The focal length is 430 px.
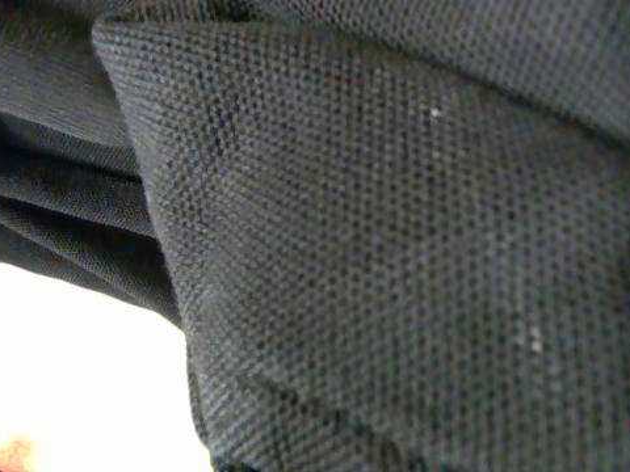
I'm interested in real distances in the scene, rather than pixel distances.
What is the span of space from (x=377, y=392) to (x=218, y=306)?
27 millimetres

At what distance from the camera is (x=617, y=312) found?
4.9 centimetres

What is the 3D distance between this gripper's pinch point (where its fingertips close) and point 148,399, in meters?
0.146

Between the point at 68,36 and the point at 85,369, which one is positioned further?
the point at 85,369

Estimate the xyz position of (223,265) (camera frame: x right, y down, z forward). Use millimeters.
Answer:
(-14, 5, 68)

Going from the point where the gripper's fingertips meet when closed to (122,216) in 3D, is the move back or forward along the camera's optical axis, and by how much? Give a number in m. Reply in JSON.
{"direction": "forward", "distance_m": 0.030}

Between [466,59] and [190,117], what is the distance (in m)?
0.043

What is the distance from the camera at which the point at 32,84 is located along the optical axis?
0.336 feet

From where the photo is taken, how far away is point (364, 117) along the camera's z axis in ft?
0.197

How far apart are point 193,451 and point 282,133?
0.685 ft

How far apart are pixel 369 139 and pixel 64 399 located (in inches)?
9.92

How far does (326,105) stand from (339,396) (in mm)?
41

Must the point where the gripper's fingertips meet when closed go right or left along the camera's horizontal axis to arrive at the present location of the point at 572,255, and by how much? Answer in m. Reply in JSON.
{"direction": "right", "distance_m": 0.027}

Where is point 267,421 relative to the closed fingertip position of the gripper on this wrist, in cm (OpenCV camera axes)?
(-1.2, -0.9, -3.5)

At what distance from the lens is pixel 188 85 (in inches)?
2.73

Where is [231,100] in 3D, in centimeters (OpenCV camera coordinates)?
(-1.3, -2.1, 6.8)

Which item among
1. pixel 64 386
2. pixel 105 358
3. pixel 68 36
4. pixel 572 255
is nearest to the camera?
pixel 572 255

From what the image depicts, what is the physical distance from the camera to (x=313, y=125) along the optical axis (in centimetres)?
6.3

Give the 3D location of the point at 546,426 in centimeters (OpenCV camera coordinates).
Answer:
(2.8, 2.3, 4.9)

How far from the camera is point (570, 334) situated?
5.0 cm

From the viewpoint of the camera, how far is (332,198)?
0.060 m

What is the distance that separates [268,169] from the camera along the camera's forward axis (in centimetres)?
6.5

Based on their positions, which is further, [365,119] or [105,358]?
[105,358]

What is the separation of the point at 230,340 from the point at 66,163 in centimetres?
9.4

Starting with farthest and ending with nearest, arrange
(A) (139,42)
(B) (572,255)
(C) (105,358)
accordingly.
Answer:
(C) (105,358) > (A) (139,42) > (B) (572,255)

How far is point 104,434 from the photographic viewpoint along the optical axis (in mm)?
247
